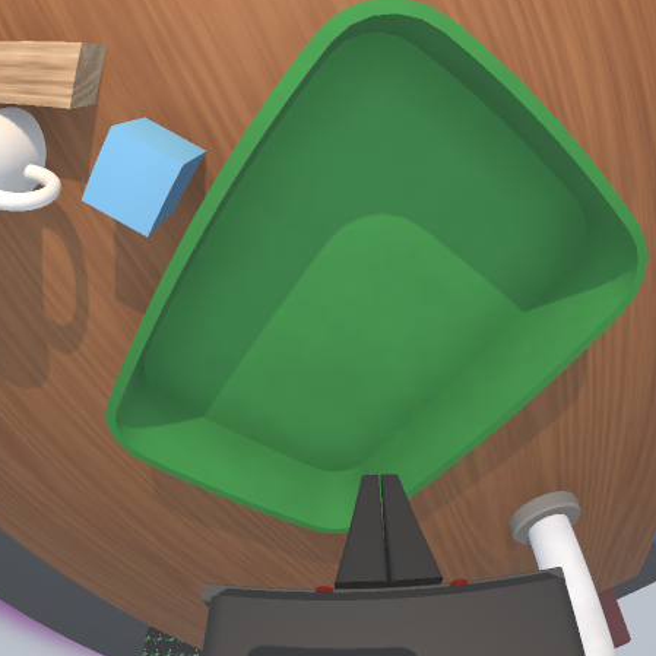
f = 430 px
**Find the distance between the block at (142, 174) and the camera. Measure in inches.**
~7.5 inches

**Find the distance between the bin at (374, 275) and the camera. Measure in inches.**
~10.6 inches

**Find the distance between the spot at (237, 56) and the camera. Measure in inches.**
~7.8 inches

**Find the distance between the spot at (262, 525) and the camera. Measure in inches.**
~16.8 inches

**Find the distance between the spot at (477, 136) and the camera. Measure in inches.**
~8.7 inches

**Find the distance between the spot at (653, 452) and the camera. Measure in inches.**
~15.2 inches

